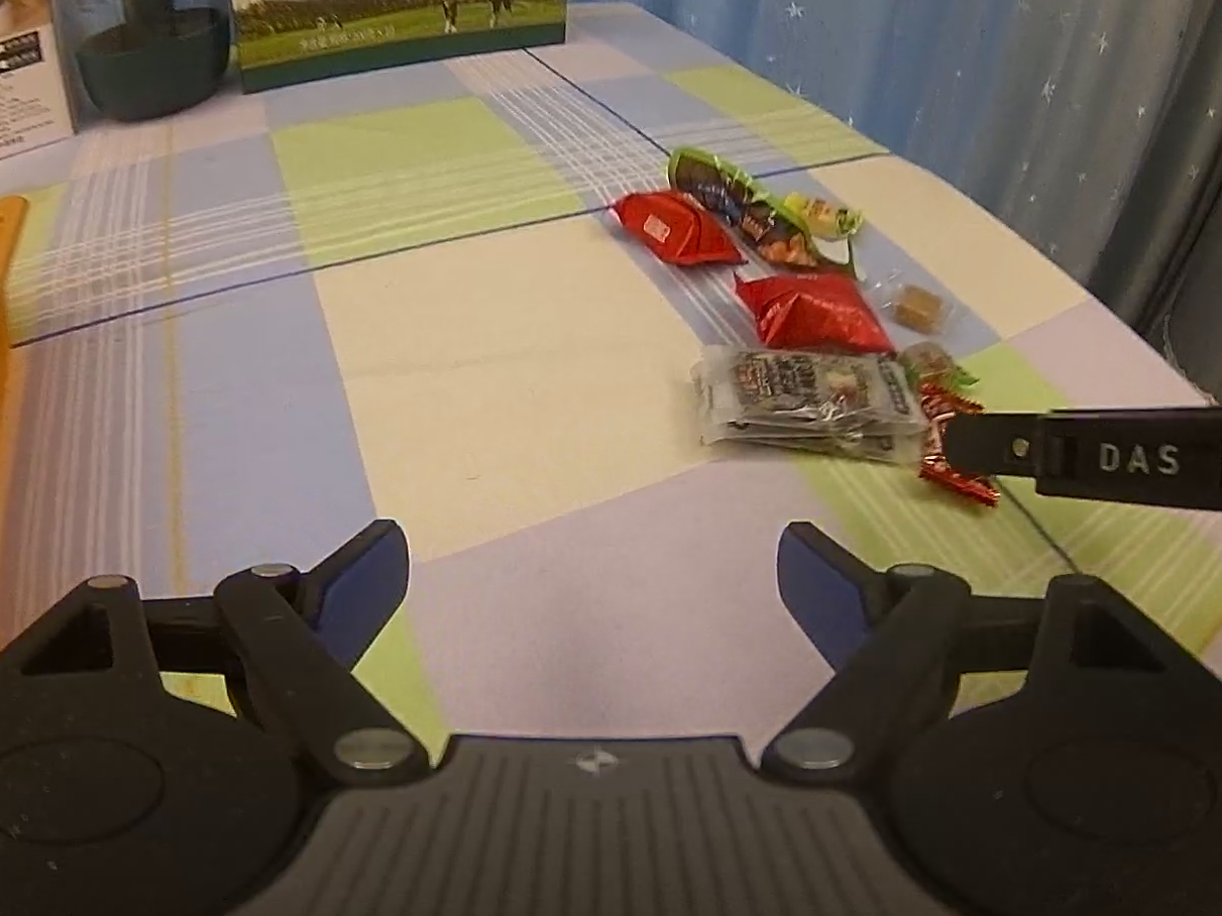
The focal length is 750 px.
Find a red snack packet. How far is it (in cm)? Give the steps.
Pixel: (684, 237)
Endpoints: (658, 256), (702, 205)
Span in the image = √((702 − 658)² + (256 − 205)²) = 67 px
Actual span ≈ 3.3 cm
Depth = focal length × actual span / span in the image = 750 × 3.3 / 67 = 36.9 cm
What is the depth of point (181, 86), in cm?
46.9
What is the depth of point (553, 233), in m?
0.37
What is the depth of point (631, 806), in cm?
5.3
